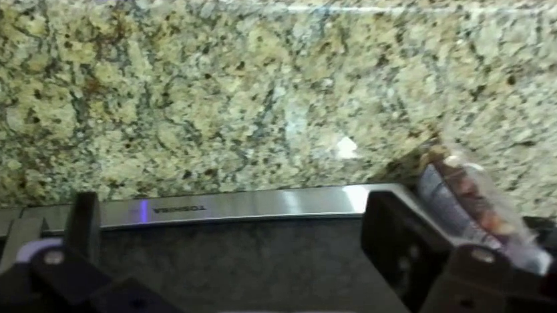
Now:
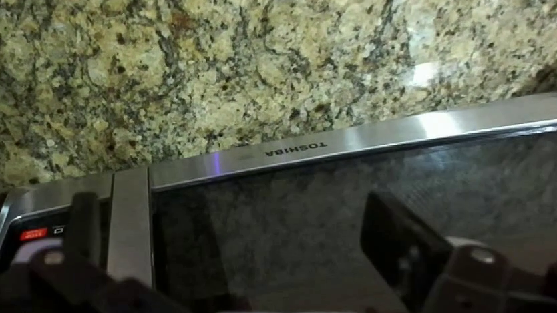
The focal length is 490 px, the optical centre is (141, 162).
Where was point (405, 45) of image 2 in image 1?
[282, 129]
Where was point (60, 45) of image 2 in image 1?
out of view
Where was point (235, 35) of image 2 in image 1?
[139, 103]
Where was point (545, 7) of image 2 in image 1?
[394, 114]
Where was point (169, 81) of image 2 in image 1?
[79, 134]
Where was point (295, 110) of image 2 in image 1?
[188, 171]
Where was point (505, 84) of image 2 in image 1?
[362, 170]
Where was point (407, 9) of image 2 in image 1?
[284, 101]
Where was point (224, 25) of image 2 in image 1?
[130, 94]
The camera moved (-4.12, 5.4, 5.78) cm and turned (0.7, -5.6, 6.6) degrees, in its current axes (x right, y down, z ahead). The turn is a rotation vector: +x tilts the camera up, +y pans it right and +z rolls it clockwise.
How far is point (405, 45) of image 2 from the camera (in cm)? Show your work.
In image 1: (282, 129)
Lens distortion: small
Without the rotation = (282, 129) rotated by (-0.7, 5.6, -6.6) degrees = (331, 115)
Disparity in x = 331 - 405 = -74 px
Pixels from centre = 331 - 141 = 190 px
Depth = (focal length · move right - pixels from centre · move ahead) / disparity = (490 · (-4.12) - 190 · 5.78) / (-74) = (-2018.8 - 1098.2) / (-74) = -3117 / (-74) = 42.1 cm
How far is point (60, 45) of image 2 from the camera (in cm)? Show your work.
In image 1: out of view, so can't triangulate
Depth by eye ≈ 41.1 cm
